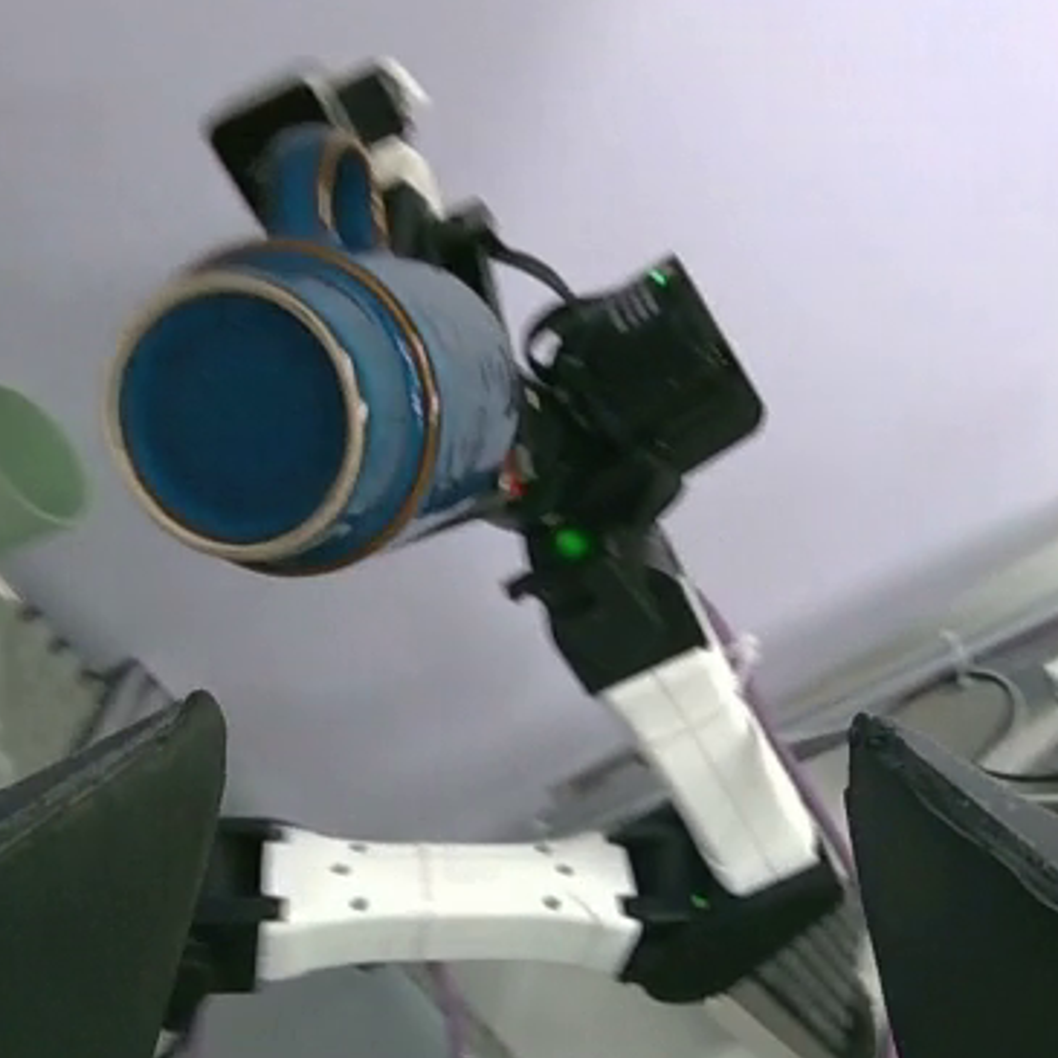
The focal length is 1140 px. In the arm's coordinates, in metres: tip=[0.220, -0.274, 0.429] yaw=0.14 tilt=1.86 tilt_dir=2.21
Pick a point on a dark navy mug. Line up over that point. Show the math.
Dark navy mug: pixel (311, 392)
Where the gripper would land: left of the picture
Gap right in the picture ≈ -0.052 m (measured parallel to the ground, though from here the point appears right of the landing spot)
Gap up in the picture ≈ 0.062 m
Picture right, in the arm's axes = (cos(yaw), sin(yaw)) = (cos(0.14), sin(0.14)) = (0.990, 0.140)
Picture up, in the arm's axes = (-sin(yaw), cos(yaw)) = (-0.140, 0.990)
Move = gap right · picture right + gap up · picture up = -0.052 · (0.990, 0.140) + 0.062 · (-0.140, 0.990) = (-0.060, 0.054) m
Target = tip + move = (0.220, -0.274) + (-0.060, 0.054) = (0.160, -0.220) m
Distance to move = √((-0.060)² + 0.054²) = 0.081 m
Lined up before the move (within 0.02 m)? 0.081 ≥ 0.02, so no
